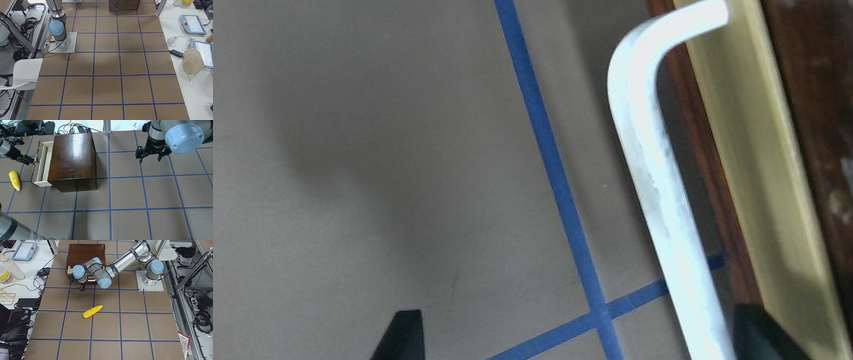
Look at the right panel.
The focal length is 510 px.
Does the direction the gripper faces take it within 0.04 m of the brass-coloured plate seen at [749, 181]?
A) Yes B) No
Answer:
B
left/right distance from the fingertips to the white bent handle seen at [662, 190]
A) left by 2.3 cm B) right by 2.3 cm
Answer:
B
